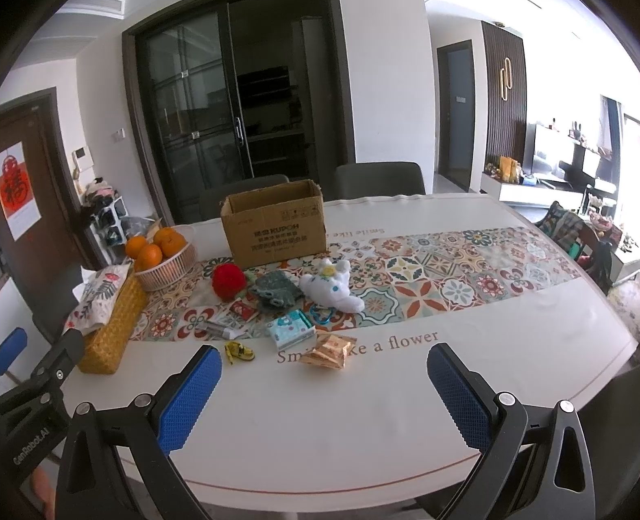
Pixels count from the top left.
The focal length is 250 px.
Between pixel (185, 385) and pixel (232, 73), the more distant from the lens is pixel (232, 73).
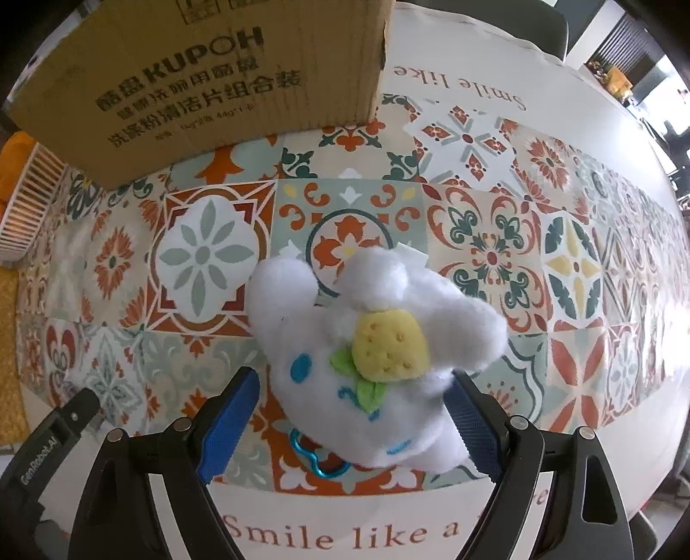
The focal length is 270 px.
Between pixel (426, 191) and pixel (416, 466), the more distant from the lens is pixel (426, 191).
